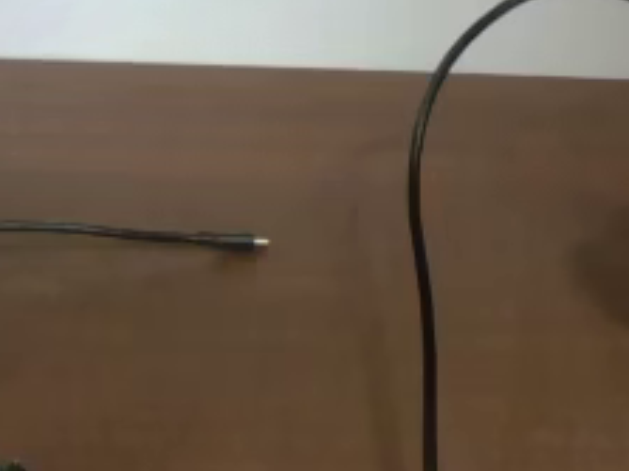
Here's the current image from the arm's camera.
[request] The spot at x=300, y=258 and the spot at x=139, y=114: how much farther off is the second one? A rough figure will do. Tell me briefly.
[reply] Roughly 5 inches farther from the camera.
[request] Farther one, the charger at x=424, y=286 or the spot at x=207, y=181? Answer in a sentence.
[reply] The spot at x=207, y=181 lies farther out.
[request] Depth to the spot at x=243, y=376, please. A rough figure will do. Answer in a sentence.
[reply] I'd estimate 15 inches.
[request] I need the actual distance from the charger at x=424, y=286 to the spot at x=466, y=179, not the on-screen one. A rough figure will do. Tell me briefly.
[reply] Approximately 5 inches.
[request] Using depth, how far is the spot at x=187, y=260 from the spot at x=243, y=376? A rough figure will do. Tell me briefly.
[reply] 3 inches or so.
